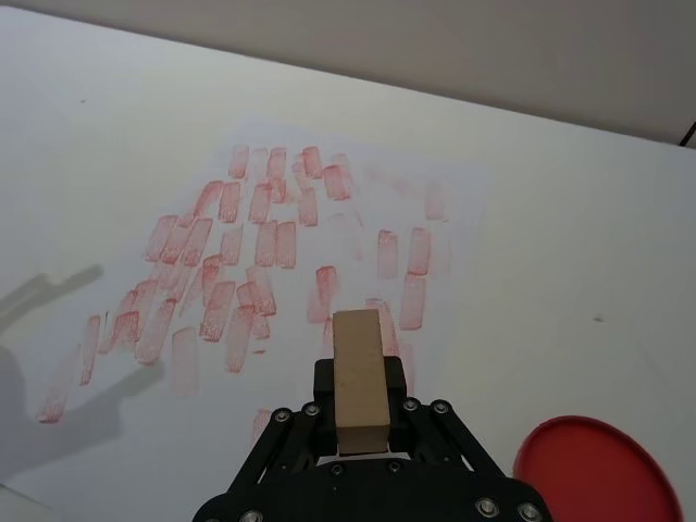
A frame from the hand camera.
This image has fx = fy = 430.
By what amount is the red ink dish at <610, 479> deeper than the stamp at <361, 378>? 32 millimeters
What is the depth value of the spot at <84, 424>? 203 millimeters
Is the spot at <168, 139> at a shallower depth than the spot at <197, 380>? nope
